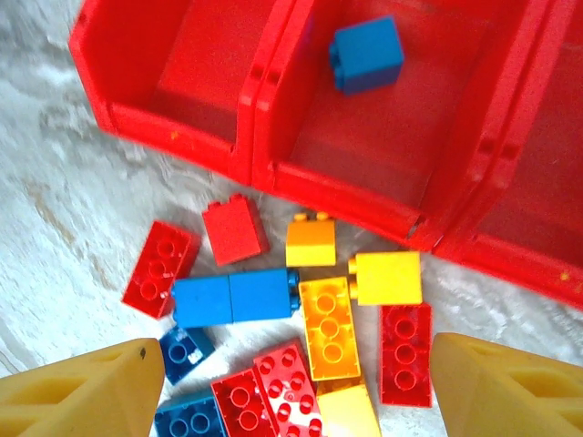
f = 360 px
### Is there more horizontal room between the yellow brick at (x=387, y=275) and the right edge of the photo than between it and the left edge?
no

### To group a napkin with the yellow brick at (x=387, y=275), which side of the photo, right or left, should it be placed on?
right

